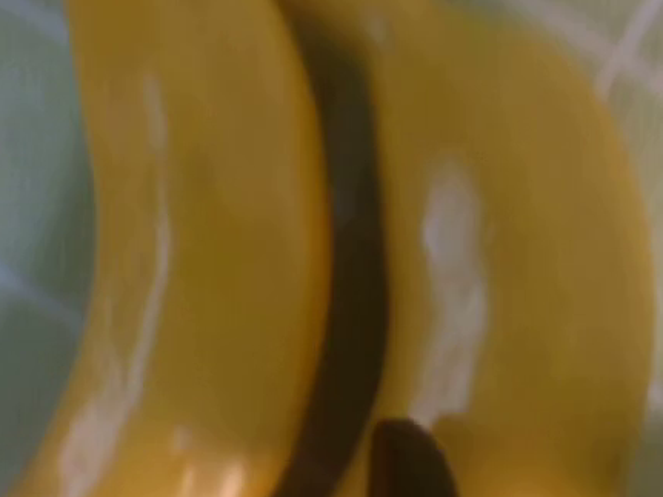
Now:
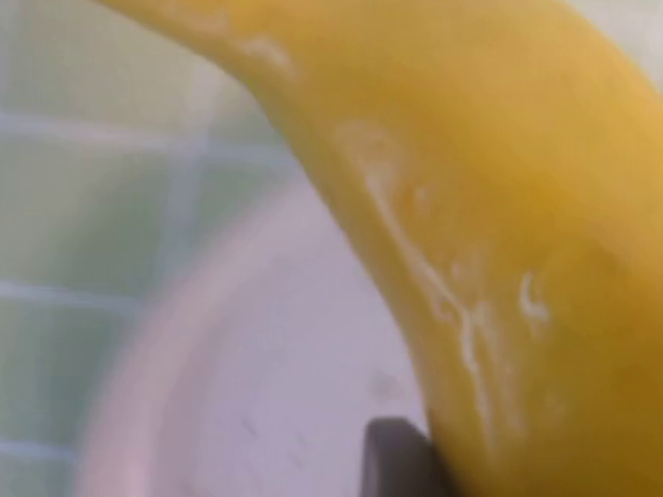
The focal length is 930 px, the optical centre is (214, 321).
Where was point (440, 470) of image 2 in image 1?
on the gripper
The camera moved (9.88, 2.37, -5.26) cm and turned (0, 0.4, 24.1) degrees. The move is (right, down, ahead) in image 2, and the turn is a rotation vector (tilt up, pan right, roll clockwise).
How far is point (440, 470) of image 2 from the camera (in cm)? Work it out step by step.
In image 1: it moves with the camera, so can't triangulate
Depth by eye ≈ 10.1 cm
